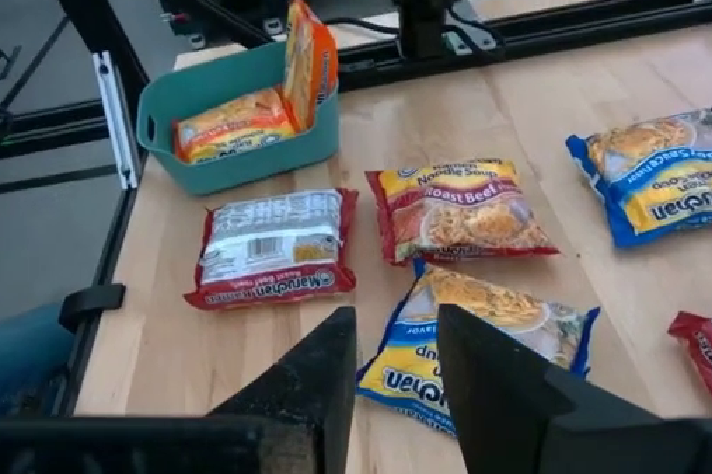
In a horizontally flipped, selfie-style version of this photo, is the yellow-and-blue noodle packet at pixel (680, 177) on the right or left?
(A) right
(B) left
B

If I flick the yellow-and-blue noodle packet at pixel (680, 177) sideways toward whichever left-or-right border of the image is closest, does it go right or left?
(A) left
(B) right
B

